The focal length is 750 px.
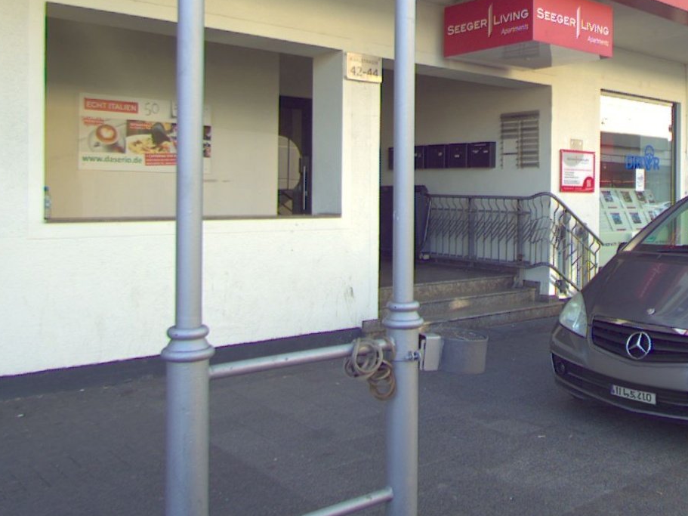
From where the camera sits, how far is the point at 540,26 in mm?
6477

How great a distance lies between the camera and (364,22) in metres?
7.02

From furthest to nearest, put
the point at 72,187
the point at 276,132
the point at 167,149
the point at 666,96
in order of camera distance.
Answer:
the point at 666,96, the point at 276,132, the point at 167,149, the point at 72,187

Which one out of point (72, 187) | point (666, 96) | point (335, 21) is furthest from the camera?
point (666, 96)

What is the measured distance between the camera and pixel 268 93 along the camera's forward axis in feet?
34.9

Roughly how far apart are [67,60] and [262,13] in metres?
2.29

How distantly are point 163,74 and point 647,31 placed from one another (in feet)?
18.7

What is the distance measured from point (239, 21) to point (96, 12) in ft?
3.58

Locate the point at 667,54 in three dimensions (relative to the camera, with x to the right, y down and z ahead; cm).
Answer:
(461, -278, 1003)

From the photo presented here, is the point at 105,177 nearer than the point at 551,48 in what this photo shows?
No

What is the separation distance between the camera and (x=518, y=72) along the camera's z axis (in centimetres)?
825

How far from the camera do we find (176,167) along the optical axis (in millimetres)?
8235

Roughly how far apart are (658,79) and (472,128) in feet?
9.14

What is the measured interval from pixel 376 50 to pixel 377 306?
2.38 metres

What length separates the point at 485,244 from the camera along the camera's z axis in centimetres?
969

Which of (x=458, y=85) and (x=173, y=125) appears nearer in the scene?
(x=173, y=125)

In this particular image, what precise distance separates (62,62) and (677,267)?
233 inches

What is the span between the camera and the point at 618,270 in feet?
16.5

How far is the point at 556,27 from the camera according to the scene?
21.6ft

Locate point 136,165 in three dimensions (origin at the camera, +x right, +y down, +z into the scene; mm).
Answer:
(-2099, -920, 7988)

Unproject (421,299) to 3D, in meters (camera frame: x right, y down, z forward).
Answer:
(0.82, 0.42, 7.88)

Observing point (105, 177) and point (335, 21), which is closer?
point (335, 21)

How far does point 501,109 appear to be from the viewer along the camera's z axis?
9340mm
